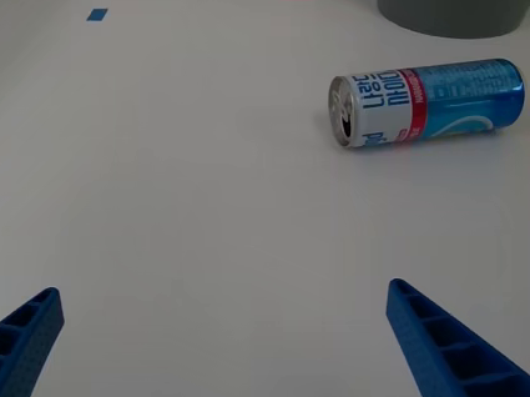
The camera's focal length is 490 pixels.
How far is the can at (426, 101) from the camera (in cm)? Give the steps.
Physical size: about 5.2 cm
Edges: (423, 67), (431, 139)
Size in the image = sqrt((431 - 423)^2 + (139 - 67)^2) = 72 px
Distance = focal length * physical size / size in the image = 490 * 5.2 / 72 = 35.4 cm
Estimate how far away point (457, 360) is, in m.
0.11
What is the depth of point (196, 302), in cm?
26.4
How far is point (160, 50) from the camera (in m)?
0.50
